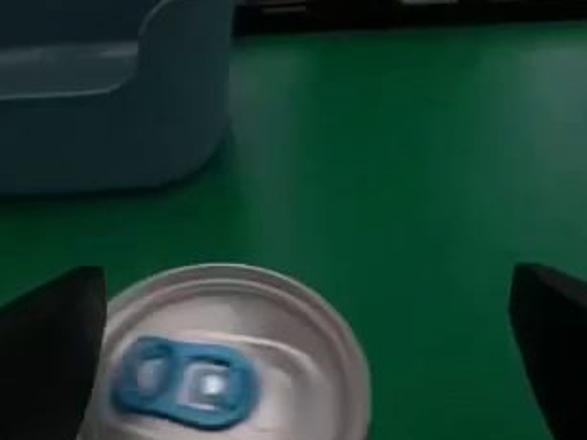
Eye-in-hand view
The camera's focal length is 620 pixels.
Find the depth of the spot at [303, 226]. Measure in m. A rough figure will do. Depth: 0.32m.
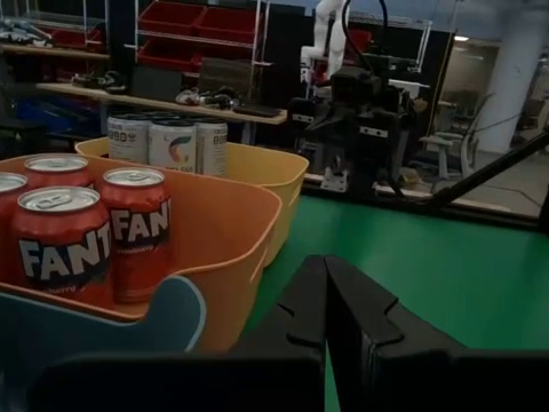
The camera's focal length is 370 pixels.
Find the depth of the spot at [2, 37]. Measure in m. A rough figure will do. Depth: 3.03m.
